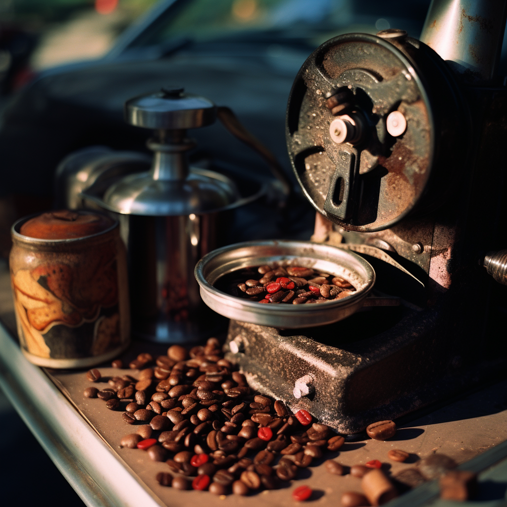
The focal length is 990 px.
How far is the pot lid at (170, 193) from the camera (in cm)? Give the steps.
Endpoints: (103, 199), (237, 188)
Actual size ~ 9.5 cm
Apparent size = sqrt((237 - 103)**2 + (199 - 188)**2) = 134 px
Distance from the camera = focal length * actual size / apparent size = 990 * 9.5 / 134 = 70.2 cm
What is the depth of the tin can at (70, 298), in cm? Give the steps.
Endpoints: (69, 210), (69, 367)
Actual size ~ 10.3 cm
Apparent size = 367 - 210 = 157 px
Distance from the camera = focal length * actual size / apparent size = 990 * 10.3 / 157 = 64.9 cm
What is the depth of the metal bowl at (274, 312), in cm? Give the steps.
Endpoints: (194, 275), (373, 284)
Actual size ~ 11.0 cm
Apparent size = sqrt((373 - 194)**2 + (284 - 275)**2) = 179 px
Distance from the camera = focal length * actual size / apparent size = 990 * 11.0 / 179 = 60.8 cm
